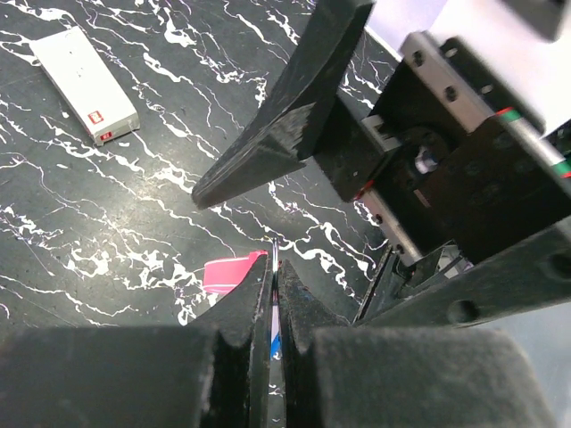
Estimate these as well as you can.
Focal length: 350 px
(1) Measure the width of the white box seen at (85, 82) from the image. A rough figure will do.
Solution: 5 cm.
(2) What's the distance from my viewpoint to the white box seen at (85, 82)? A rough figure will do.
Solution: 37 cm.
